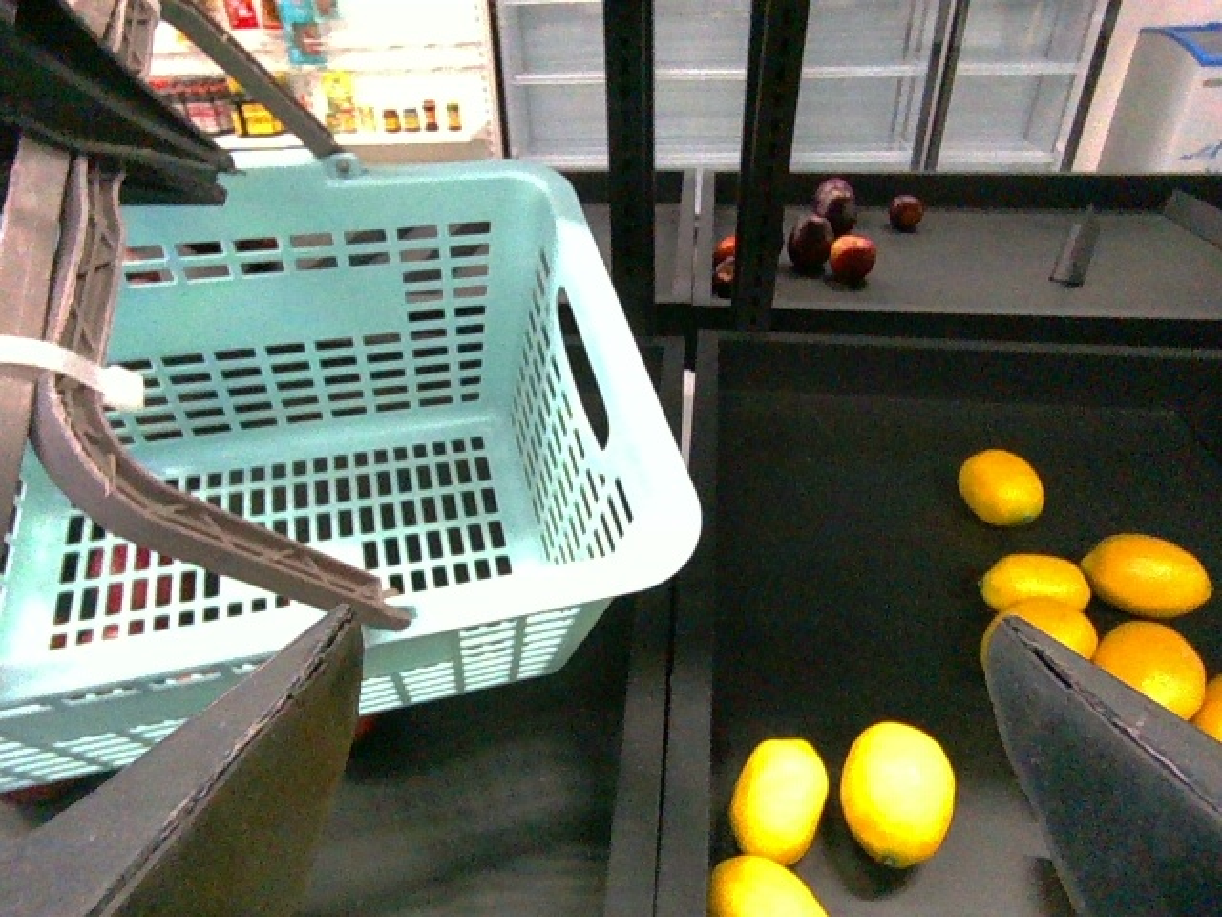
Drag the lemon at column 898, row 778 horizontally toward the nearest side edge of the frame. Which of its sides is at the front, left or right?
right

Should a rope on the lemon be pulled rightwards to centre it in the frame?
no

